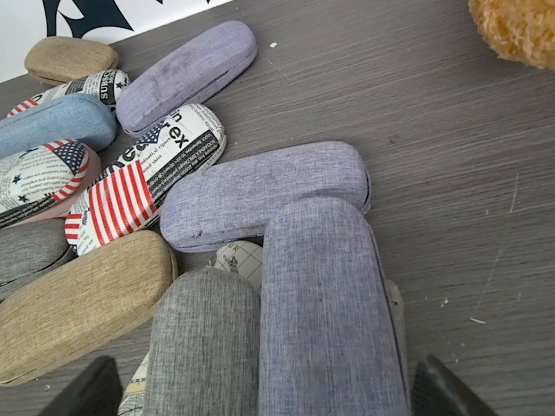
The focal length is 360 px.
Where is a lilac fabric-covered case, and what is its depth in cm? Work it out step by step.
Pixel: (188, 76)
Opposite edges: (118, 120), (253, 35)
Apparent span = √((253 - 118)² + (120 - 35)²) = 160 px
True span ≈ 15.4 cm
Depth = focal length × true span / apparent span = 360 × 15.4 / 160 = 34.6 cm
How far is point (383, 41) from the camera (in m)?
0.340
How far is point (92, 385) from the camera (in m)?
0.080
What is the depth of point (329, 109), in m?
0.318
